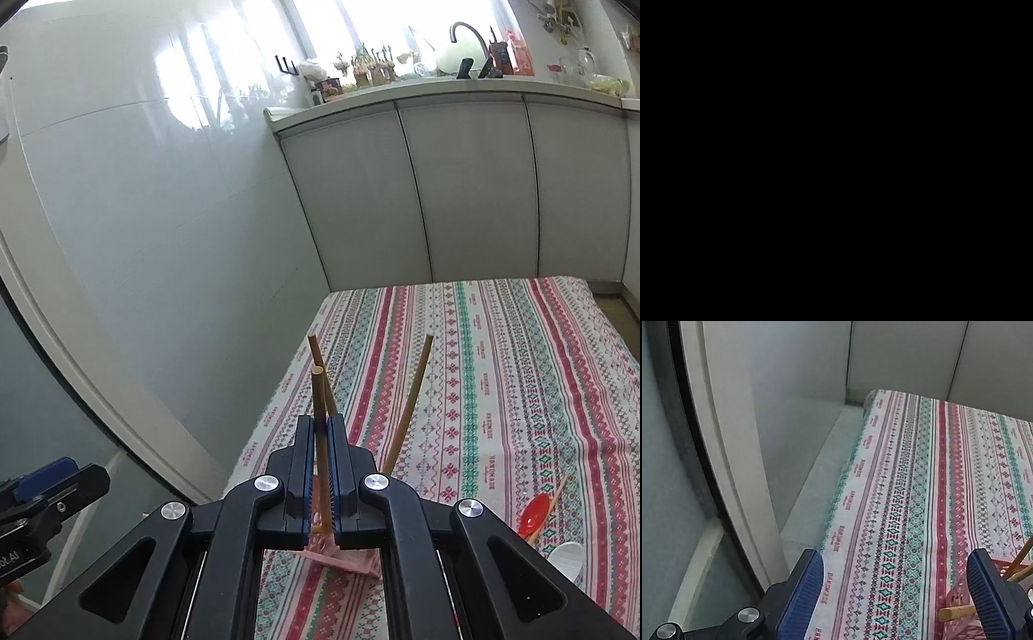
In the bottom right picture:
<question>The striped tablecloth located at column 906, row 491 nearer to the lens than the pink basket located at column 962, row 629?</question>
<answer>no</answer>
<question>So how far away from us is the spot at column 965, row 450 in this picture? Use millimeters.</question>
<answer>around 538 mm</answer>
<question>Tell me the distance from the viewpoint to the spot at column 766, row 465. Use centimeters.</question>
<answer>around 62.8 cm</answer>
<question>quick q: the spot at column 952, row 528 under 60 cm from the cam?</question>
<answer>yes</answer>
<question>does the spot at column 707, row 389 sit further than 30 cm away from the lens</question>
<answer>no</answer>
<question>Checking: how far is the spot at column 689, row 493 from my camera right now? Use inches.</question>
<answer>around 8.6 in</answer>
